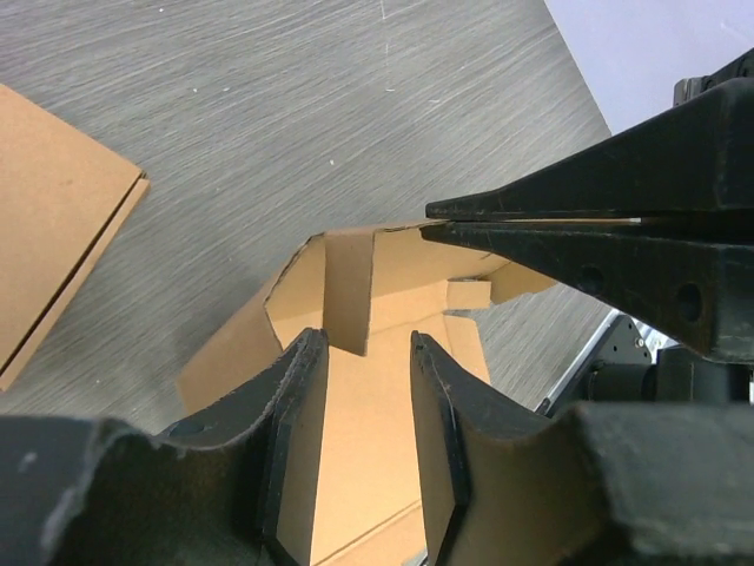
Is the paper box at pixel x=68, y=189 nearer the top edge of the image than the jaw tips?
Yes.

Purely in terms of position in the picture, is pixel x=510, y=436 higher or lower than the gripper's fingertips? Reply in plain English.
Pixel x=510, y=436 is lower in the picture.

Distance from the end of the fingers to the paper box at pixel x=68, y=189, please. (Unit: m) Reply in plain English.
Straight-line range from the fingertips to the paper box at pixel x=68, y=189: 0.197 metres.

